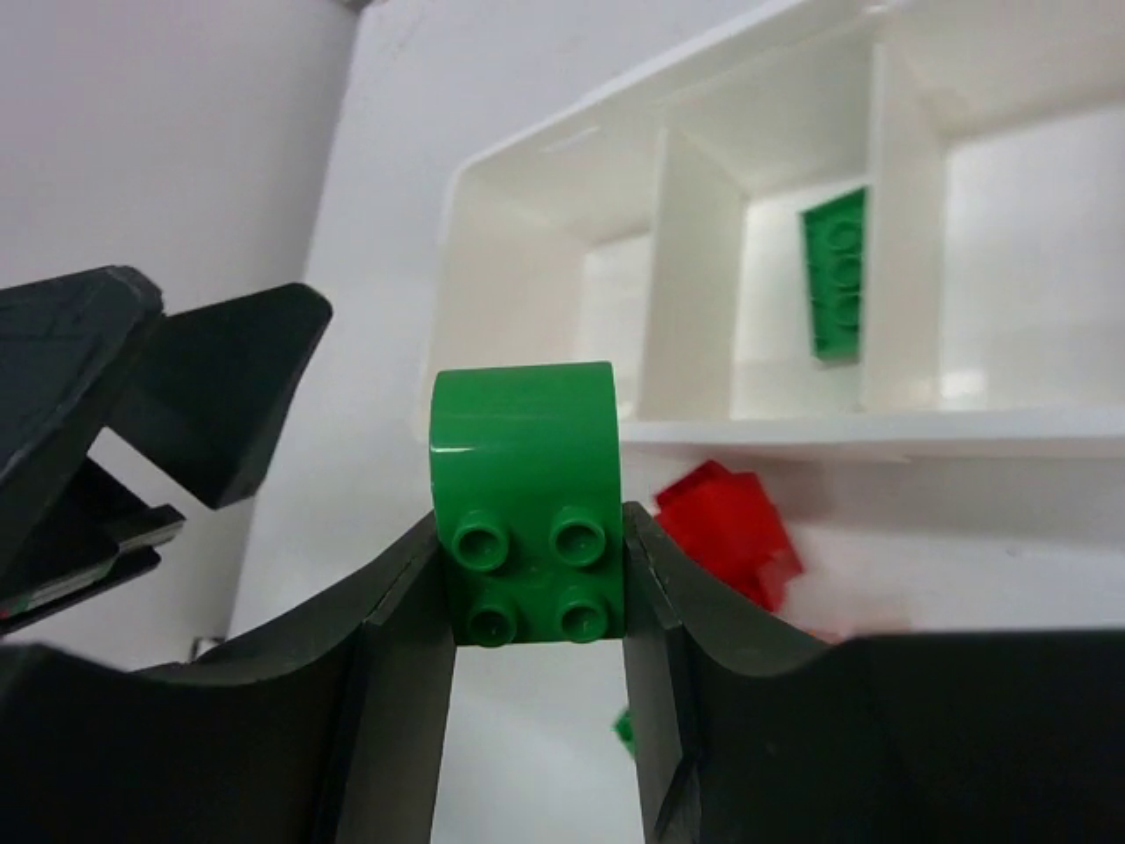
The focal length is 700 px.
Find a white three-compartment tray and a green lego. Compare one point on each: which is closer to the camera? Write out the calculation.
White three-compartment tray: at (626, 236), depth: about 37.7 cm
Green lego: at (524, 465), depth: about 11.2 cm
Comparison: 11.2 < 37.7
Closer to the camera: green lego
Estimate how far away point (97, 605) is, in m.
0.676
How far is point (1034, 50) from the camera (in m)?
0.212
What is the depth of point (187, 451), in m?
0.204
